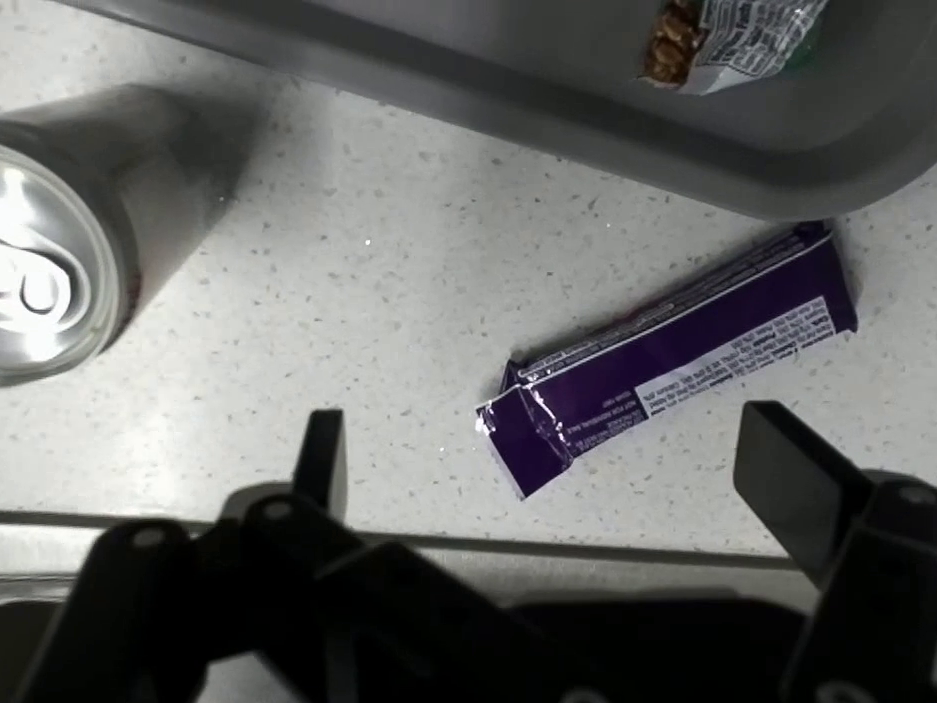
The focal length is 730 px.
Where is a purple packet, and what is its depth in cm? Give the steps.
Location: (764, 306)
Endpoints: (491, 442), (841, 264)
Span in the image = √((841 - 491)² + (442 - 264)²) = 393 px
Real span ≈ 13.6 cm
Distance from the camera = focal length × real span / span in the image = 730 × 13.6 / 393 = 25.3 cm
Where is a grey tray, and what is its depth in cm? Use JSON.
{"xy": [795, 146], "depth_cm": 24.3}
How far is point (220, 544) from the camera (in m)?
0.113
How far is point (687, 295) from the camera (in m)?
0.255
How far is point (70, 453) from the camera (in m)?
0.290
